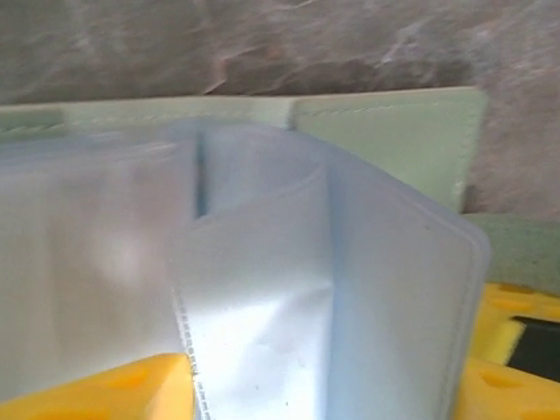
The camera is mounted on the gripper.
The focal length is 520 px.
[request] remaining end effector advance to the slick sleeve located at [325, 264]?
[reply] About 1.7 cm, forward only.
